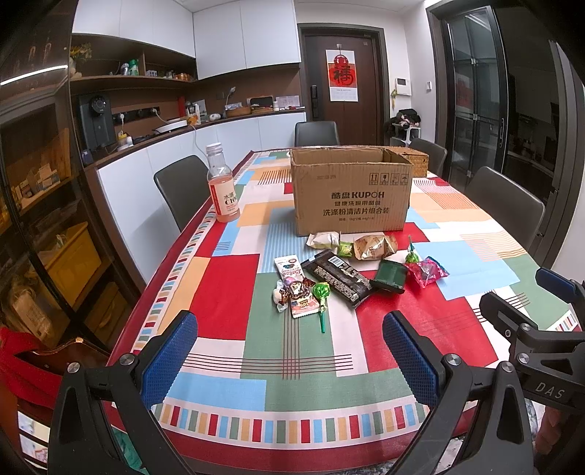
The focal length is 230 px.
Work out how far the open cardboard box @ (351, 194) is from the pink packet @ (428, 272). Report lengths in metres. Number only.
0.195
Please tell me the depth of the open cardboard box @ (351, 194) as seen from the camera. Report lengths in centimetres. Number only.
39.4
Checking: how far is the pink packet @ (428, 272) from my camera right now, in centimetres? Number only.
30.5
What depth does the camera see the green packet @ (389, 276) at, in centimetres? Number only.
31.6
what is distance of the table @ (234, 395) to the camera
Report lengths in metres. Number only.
0.208
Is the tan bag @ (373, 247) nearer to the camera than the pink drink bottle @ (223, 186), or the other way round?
tan bag
